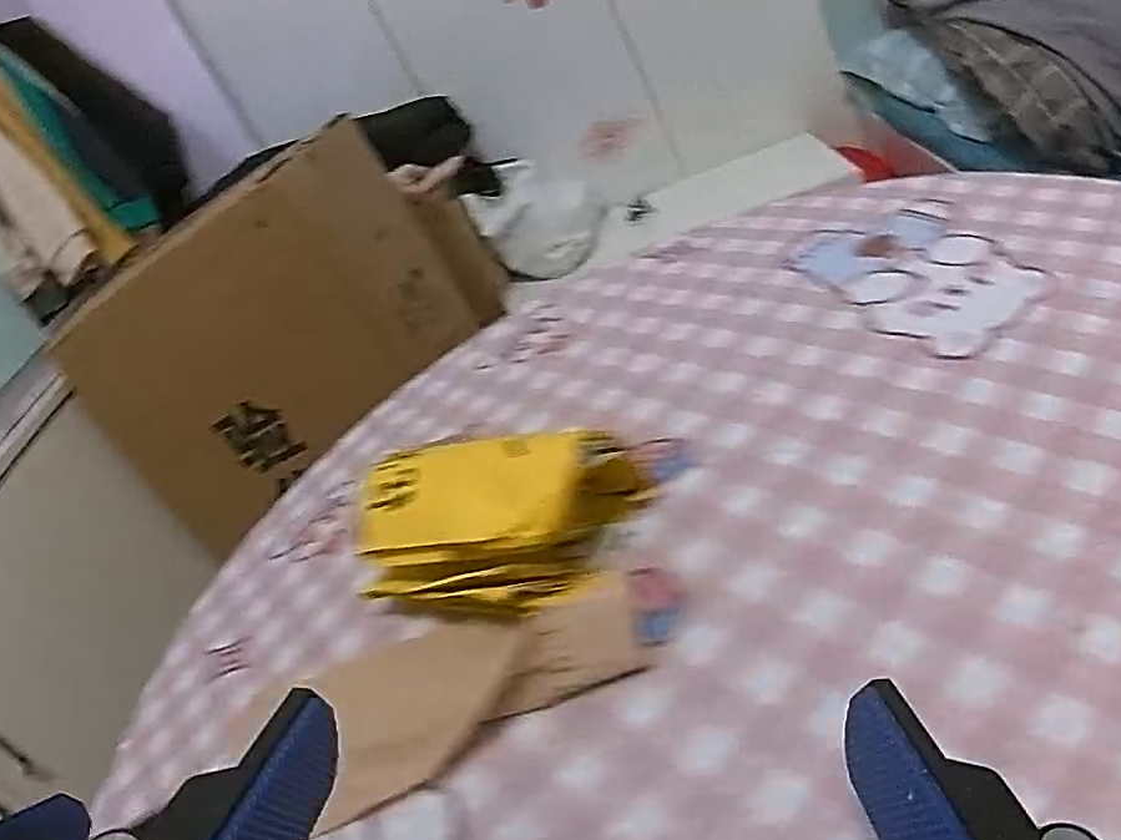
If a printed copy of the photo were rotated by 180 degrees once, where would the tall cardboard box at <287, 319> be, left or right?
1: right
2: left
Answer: 1
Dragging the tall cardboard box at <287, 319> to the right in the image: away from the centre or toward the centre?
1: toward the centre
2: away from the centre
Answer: 1
